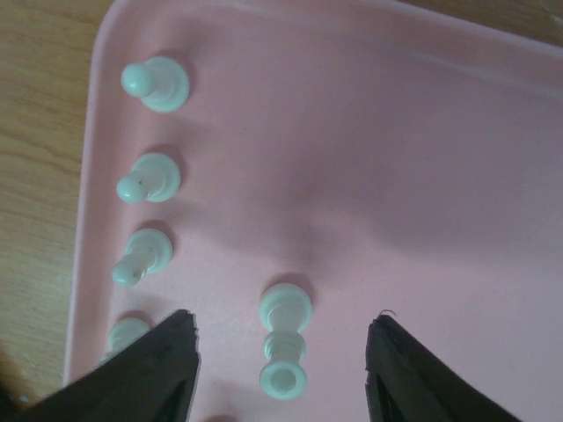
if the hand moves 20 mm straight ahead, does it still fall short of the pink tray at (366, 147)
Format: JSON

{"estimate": true}

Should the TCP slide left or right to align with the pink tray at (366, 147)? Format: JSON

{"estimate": "right"}

